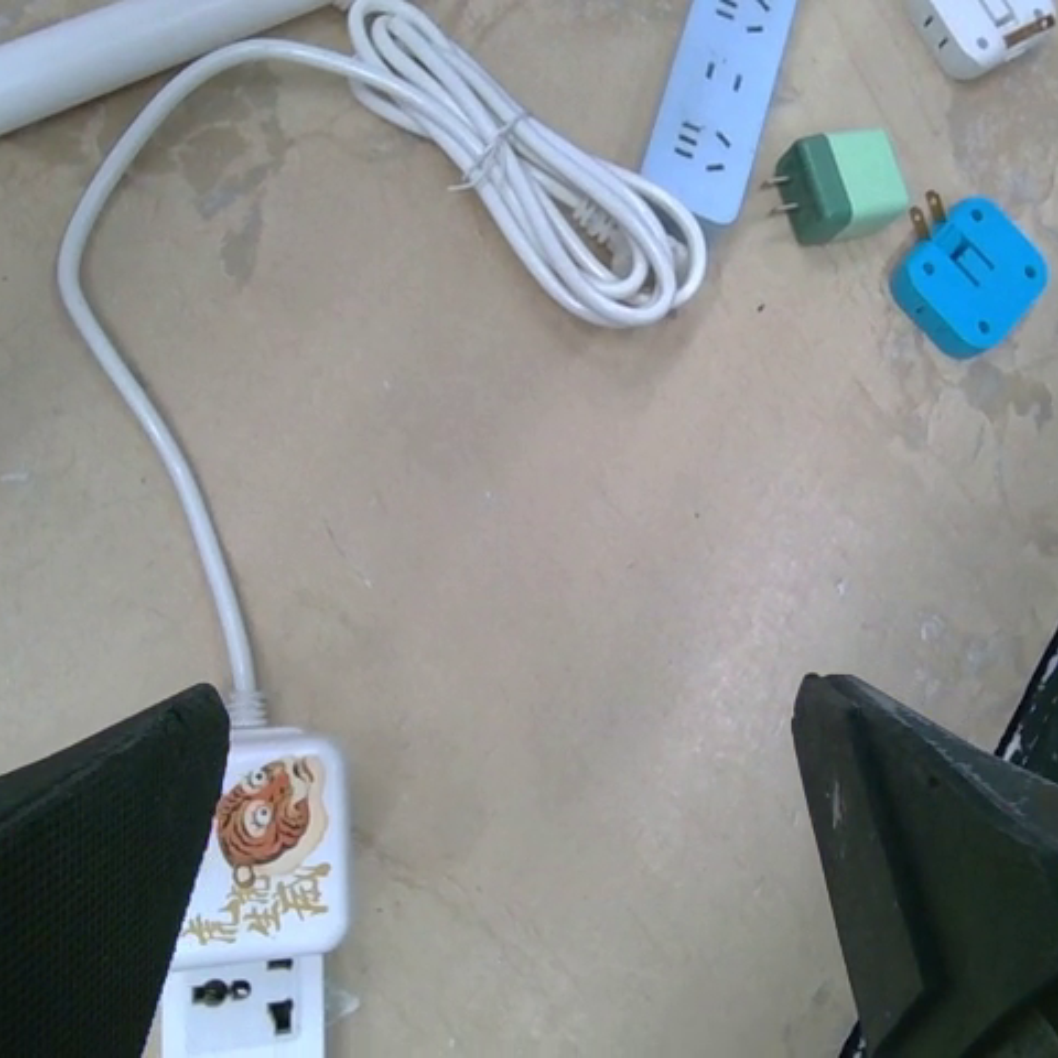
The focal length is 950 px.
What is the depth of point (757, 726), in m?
0.382
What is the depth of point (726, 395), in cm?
40.2
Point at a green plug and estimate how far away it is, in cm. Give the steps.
Position in the image: (838, 181)
Edges: (783, 201), (897, 167)
Size in pixels = √((897 - 783)² + (201 - 167)²) = 119 px
Physical size ≈ 5.0 cm
Depth = focal length · physical size / size in pixels = 950 · 5.0 / 119 = 39.9 cm
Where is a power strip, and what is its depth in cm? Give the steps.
Position in the image: (728, 65)
Edges: (664, 88), (766, 115)
Size in pixels = √((766 - 664)² + (115 - 88)²) = 106 px
Physical size ≈ 4.5 cm
Depth = focal length · physical size / size in pixels = 950 · 4.5 / 106 = 40.3 cm
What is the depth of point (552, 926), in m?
0.350
